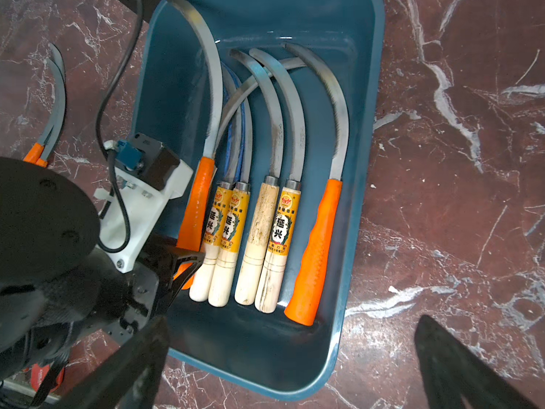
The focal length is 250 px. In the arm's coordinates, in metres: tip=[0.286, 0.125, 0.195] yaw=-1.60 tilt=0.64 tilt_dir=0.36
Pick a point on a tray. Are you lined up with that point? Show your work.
Tray: pixel (306, 20)
Going straight down, the gripper lands at: (336, 259)
Offset right in the picture ≈ -0.026 m
Offset up in the picture ≈ 0.242 m
Picture right, in the arm's axes = (cos(yaw), sin(yaw)) = (cos(-1.60), sin(-1.60)) = (-0.029, -1.000)
Picture up, in the arm's axes = (-sin(yaw), cos(yaw)) = (1.000, -0.029)
Move = offset right · picture right + offset up · picture up = -0.026 · (-0.029, -1.000) + 0.242 · (1.000, -0.029) = (0.243, 0.019) m
Goal = tip + move = (0.286, 0.125) + (0.243, 0.019) = (0.529, 0.144) m
Distance to move = √(0.243² + 0.019²) = 0.244 m
Lined up (within 0.02 m)? 0.244 ≥ 0.02, so no
